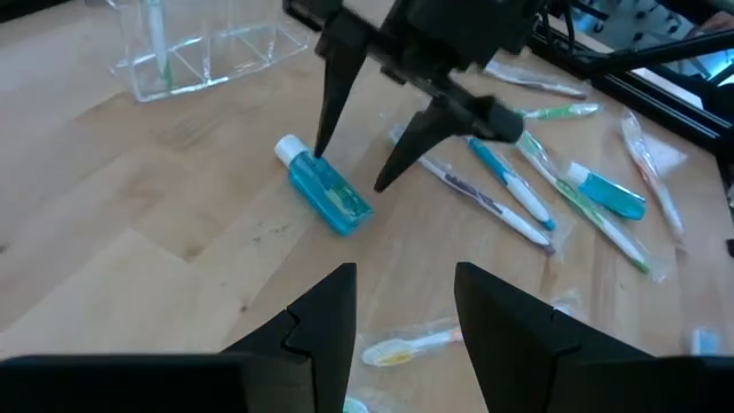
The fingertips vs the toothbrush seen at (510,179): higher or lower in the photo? In the photo, the fingertips appear lower than the toothbrush seen at (510,179).
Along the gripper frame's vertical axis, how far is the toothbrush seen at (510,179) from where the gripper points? The up/down move of the end effector in its own frame that lines it up with the toothbrush seen at (510,179) is 38 millimeters down.
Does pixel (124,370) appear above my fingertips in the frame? No.
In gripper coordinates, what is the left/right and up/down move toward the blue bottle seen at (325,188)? Shift 44 millimeters to the left and 24 millimeters down.
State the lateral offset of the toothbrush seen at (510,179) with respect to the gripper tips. Something like 124 millimeters to the right.
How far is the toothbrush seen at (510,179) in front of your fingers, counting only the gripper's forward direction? Around 250 millimeters forward.
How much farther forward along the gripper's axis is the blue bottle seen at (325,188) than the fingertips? Around 168 millimeters forward.
